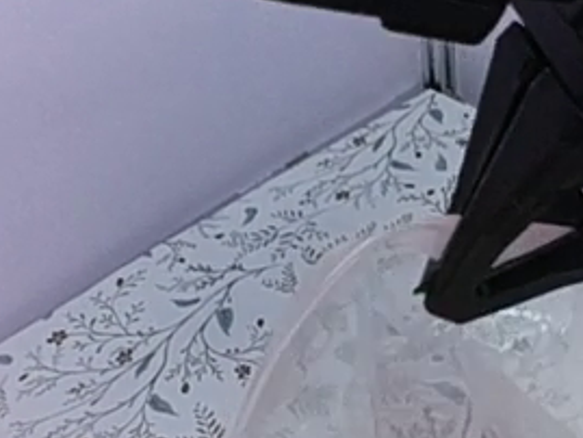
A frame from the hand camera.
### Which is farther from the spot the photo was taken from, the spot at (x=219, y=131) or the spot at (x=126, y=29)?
the spot at (x=219, y=131)

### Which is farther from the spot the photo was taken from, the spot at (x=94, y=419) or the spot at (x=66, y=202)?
the spot at (x=66, y=202)

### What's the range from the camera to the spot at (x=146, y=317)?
63.2 cm

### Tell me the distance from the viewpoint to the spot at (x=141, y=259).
69.4 cm

